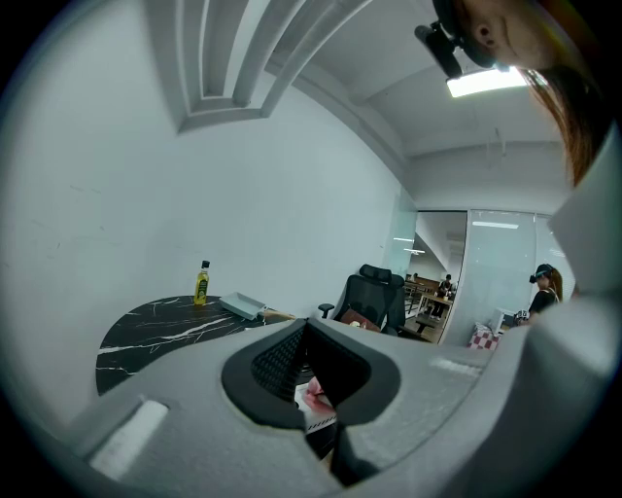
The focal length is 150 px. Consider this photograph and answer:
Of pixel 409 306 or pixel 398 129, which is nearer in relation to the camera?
pixel 398 129

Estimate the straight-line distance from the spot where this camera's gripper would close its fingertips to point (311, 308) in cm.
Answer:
137.0

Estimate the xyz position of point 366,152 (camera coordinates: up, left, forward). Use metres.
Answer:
(1.168, -0.724, 1.543)

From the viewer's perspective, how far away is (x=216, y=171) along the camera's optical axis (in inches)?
32.43

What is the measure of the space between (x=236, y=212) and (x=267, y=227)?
0.244m

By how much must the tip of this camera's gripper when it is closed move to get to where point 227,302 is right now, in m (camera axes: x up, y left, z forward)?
(-0.231, 0.423, 0.575)

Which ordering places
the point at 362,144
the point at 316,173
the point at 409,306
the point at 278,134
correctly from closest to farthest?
1. the point at 278,134
2. the point at 316,173
3. the point at 362,144
4. the point at 409,306

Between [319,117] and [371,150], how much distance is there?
0.826 metres

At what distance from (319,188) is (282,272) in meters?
0.797

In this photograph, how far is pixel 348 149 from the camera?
4.531ft

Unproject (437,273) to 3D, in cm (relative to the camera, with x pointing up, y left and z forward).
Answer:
(-87.1, -428.4, 386.9)

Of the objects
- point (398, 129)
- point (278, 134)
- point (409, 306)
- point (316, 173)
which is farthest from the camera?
point (409, 306)

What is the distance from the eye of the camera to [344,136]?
1340 millimetres

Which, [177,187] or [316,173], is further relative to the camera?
[316,173]

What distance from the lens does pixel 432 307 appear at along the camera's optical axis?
3.749 m

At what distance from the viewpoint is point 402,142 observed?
2235 millimetres

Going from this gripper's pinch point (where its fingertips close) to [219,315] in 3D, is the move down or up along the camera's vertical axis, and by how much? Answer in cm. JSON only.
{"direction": "down", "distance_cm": 24.9}

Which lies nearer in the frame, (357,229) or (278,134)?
(278,134)

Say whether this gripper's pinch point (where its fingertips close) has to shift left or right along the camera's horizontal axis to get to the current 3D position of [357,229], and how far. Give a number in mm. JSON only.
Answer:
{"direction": "right", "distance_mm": 534}

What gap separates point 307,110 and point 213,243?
4.692 ft

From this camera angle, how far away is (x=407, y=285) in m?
3.867

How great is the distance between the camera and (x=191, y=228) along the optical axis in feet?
2.613

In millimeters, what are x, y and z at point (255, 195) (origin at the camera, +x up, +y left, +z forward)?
(367, 374, 982)

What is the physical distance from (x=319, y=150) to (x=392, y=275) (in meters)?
1.489

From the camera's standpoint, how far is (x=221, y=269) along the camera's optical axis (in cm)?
92.0

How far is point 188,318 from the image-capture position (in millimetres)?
446

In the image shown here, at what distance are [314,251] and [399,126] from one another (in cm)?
273.9
